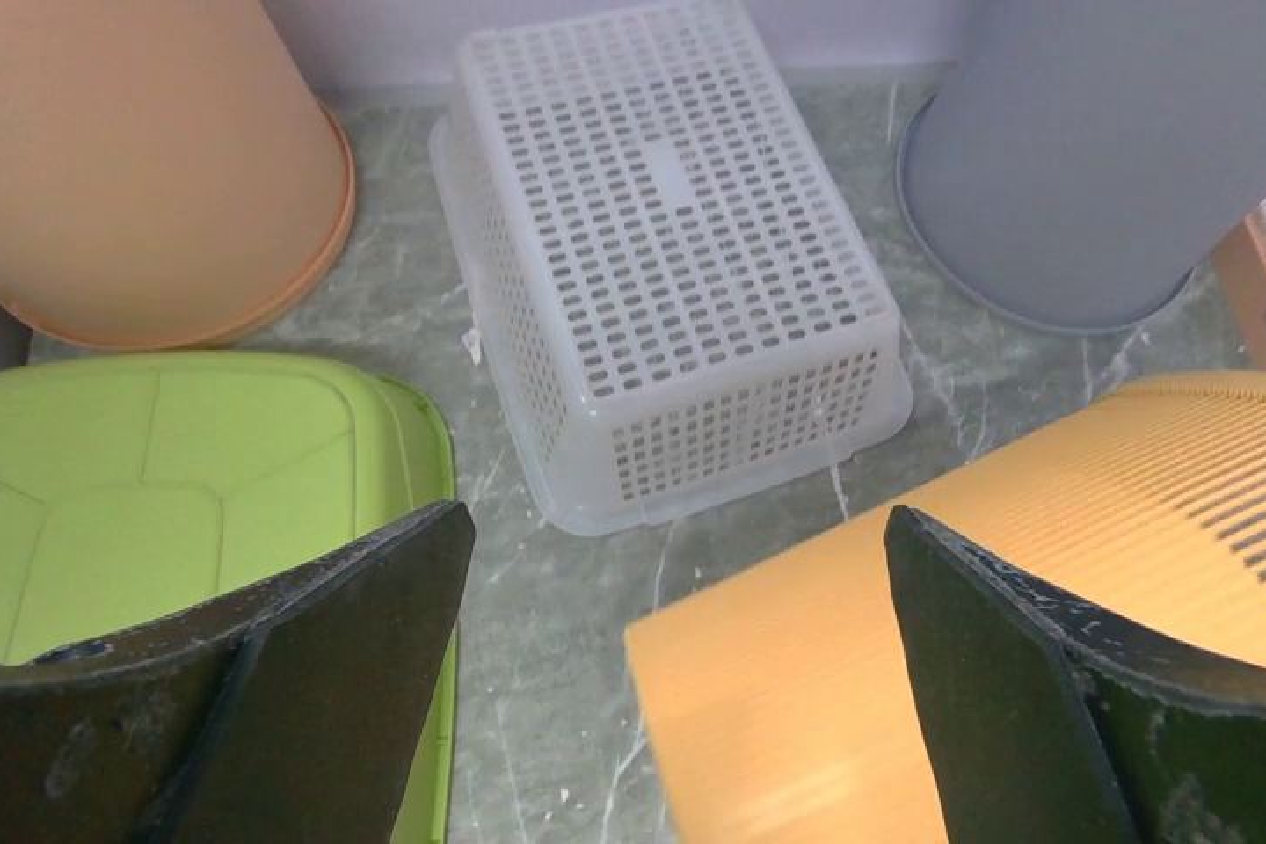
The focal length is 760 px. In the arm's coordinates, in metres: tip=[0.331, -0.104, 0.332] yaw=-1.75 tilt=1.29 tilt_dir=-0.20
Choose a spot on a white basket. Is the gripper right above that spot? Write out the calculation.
White basket: pixel (684, 306)
Where the gripper would land: (646, 672)
Offset right in the image ≈ 0.012 m
Offset up in the image ≈ 0.183 m
Image right, in the arm's axes = (cos(yaw), sin(yaw)) = (cos(-1.75), sin(-1.75)) = (-0.178, -0.984)
Image up, in the arm's axes = (-sin(yaw), cos(yaw)) = (0.984, -0.178)
Move = offset right × image right + offset up × image up = 0.012 × (-0.178, -0.984) + 0.183 × (0.984, -0.178) = (0.178, -0.044) m
Target = tip + move = (0.331, -0.104) + (0.178, -0.044) = (0.509, -0.148) m
Length of the move = √(0.178² + (-0.044)²) = 0.183 m
Lined up (within 0.02 m)? 0.183 ≥ 0.02, so no
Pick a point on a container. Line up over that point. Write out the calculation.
Container: pixel (162, 183)
Where the gripper would land: (646, 672)
Offset right in the image ≈ -0.265 m
Offset up in the image ≈ 0.225 m
Image right, in the arm's axes = (cos(yaw), sin(yaw)) = (cos(-1.75), sin(-1.75)) = (-0.178, -0.984)
Image up, in the arm's axes = (-sin(yaw), cos(yaw)) = (0.984, -0.178)
Move = offset right × image right + offset up × image up = -0.265 × (-0.178, -0.984) + 0.225 × (0.984, -0.178) = (0.269, 0.221) m
Target = tip + move = (0.331, -0.104) + (0.269, 0.221) = (0.600, 0.117) m
Length of the move = √(0.269² + 0.221²) = 0.348 m
Lined up before the move (within 0.02 m)? 0.348 ≥ 0.02, so no
